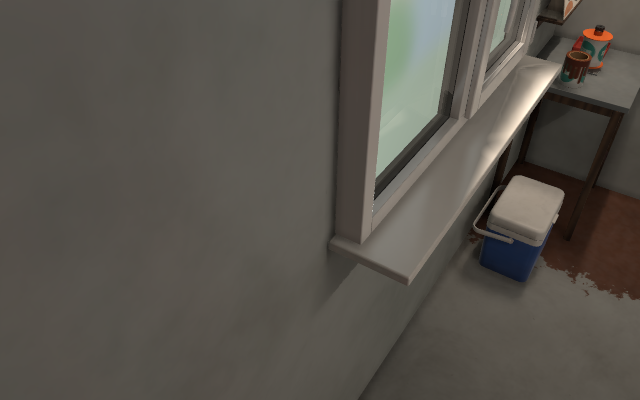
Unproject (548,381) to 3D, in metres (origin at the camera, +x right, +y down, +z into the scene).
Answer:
(0.928, 0.737, 2.287)

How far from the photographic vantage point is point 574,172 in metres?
3.29

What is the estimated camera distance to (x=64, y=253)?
0.68m

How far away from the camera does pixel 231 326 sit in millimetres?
1109

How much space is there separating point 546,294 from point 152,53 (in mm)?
2406

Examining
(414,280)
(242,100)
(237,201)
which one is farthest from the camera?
(414,280)

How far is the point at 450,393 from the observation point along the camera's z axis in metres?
2.24

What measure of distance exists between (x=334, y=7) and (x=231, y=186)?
369 mm

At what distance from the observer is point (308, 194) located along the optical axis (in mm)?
1185

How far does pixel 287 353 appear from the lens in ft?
4.64

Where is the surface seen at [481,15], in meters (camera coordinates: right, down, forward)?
(0.428, -0.489, 1.494)

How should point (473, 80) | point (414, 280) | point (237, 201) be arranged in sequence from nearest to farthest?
point (237, 201) → point (473, 80) → point (414, 280)

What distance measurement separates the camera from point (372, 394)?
223.8cm

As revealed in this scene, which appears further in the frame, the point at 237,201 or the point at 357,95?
the point at 357,95

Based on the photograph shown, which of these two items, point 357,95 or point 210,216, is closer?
point 210,216

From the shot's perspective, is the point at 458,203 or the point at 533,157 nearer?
the point at 458,203

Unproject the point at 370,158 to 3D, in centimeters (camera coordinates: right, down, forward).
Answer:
(10.7, -8.8, 119.7)

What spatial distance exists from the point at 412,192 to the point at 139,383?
0.86 metres

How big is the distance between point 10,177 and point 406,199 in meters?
1.05

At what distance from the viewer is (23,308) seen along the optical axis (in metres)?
0.66

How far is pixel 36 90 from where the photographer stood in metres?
0.57

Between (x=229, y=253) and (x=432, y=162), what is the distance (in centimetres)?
79.9

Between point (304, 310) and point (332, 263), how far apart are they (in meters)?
0.14
